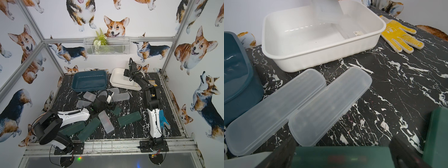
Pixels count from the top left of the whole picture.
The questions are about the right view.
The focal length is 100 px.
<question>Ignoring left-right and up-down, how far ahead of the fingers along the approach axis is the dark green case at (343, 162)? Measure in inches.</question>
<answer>It's 1.2 inches.</answer>
